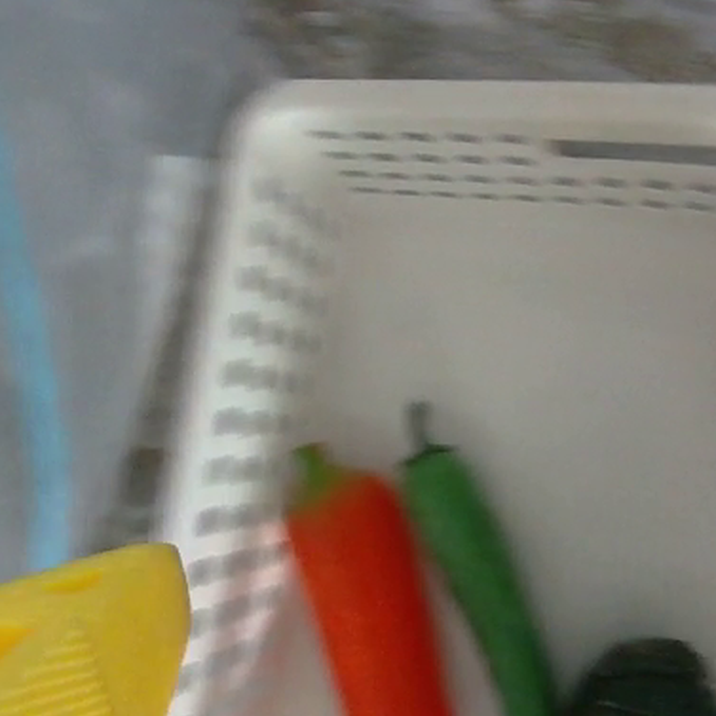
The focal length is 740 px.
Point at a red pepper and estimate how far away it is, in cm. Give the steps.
Position in the image: (348, 530)
Opposite edges: (316, 616), (423, 582)
Apparent size = sqrt((423 - 316)^2 + (616 - 582)^2) = 112 px
Real size ≈ 3.6 cm
Distance from the camera = focal length * real size / apparent size = 740 * 3.6 / 112 = 23.8 cm
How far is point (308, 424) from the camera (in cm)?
27.9
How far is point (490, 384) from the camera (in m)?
0.275
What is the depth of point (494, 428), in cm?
27.2
